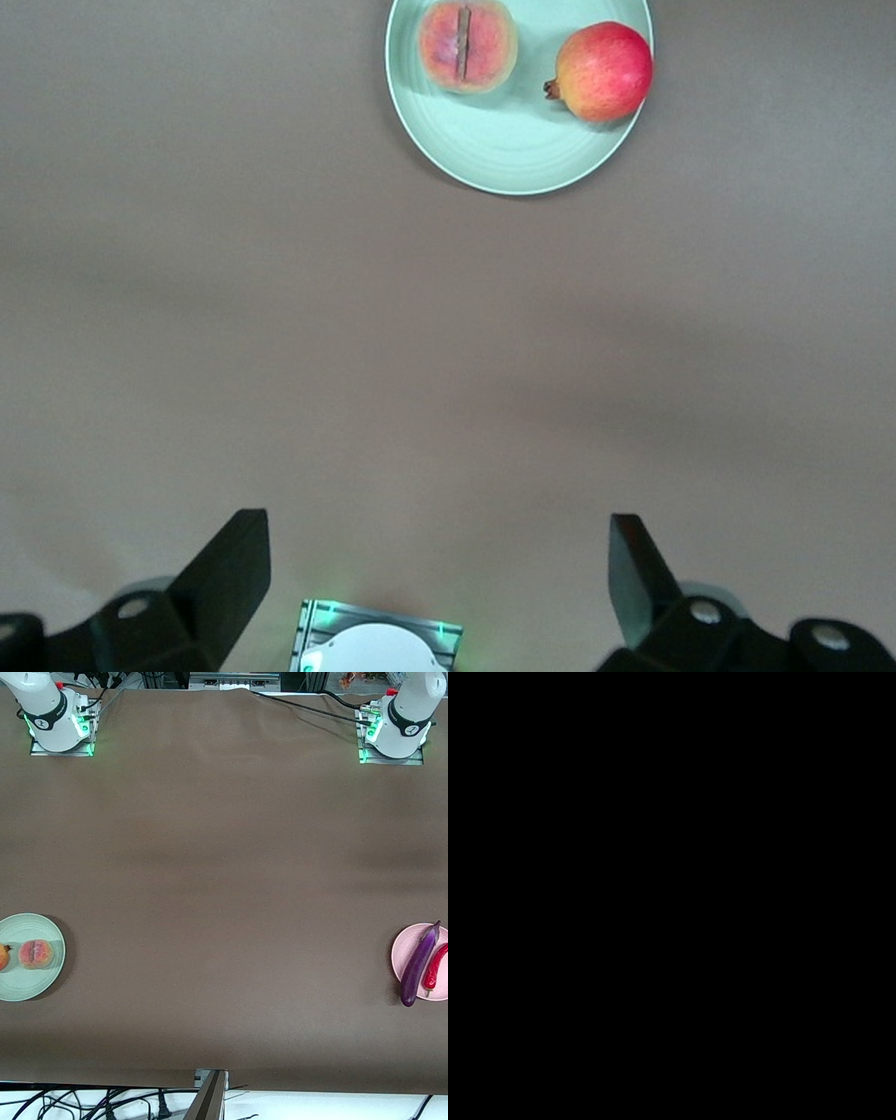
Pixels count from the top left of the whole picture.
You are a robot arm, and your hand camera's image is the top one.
hand move to the green plate located at (x=516, y=149) (cm) ... right by 4.6 / up by 16.8 / forward by 38.7
the pomegranate located at (x=606, y=70) relative offset (hand frame) (cm) ... right by 10.9 / up by 21.4 / forward by 30.6
